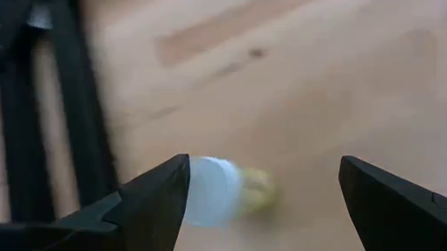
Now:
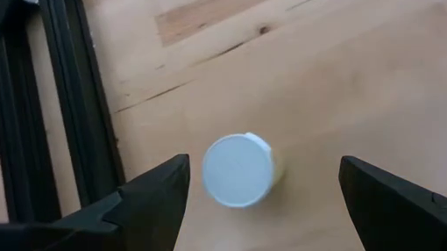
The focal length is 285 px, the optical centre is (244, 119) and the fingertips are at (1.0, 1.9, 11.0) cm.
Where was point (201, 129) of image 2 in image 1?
[195, 148]
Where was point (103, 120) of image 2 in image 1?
[101, 140]
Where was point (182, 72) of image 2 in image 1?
[179, 93]
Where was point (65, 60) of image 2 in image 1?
[70, 82]
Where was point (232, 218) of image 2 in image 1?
[226, 236]
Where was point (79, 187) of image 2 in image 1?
[75, 203]
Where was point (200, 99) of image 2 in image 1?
[195, 119]
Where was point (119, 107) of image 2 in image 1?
[118, 127]
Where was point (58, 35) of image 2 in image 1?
[63, 58]
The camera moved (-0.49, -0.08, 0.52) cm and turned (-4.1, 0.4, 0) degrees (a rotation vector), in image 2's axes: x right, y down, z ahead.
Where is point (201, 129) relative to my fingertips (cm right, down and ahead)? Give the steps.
Match in image 1: (195, 148)
Lens distortion: small
Without the rotation = (195, 148) rotated by (4.1, -0.4, 0) degrees = (193, 128)
Disparity in x = 193 - 201 = -8 px, too small to triangulate
Depth by eye: about 17.6 cm
Right of the camera = (x - centre x) * depth / focal length = (201 - 244) * 17.6 / 285 = -2.7 cm
Down from the camera = (y - centre y) * depth / focal length = (129 - 119) * 17.6 / 285 = 0.6 cm
Offset = (right, down, depth) - fingertips = (-2.7, 0.6, 17.6) - (1.0, 1.9, 11.0) = (-3.7, -1.3, 6.6) cm
If I closed now, would that point be between the fingertips? no
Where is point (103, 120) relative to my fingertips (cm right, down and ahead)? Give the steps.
Match in image 1: (101, 140)
Lens distortion: small
Without the rotation = (101, 140) rotated by (4.1, -0.4, 0) degrees = (99, 120)
Disparity in x = 99 - 103 = -4 px, too small to triangulate
Depth by eye: about 18.5 cm
Right of the camera = (x - centre x) * depth / focal length = (103 - 244) * 18.5 / 285 = -9.2 cm
Down from the camera = (y - centre y) * depth / focal length = (120 - 119) * 18.5 / 285 = 0.1 cm
Offset = (right, down, depth) - fingertips = (-9.2, 0.1, 18.5) - (1.0, 1.9, 11.0) = (-10.2, -1.8, 7.5) cm
If I closed now, would that point be between the fingertips? no
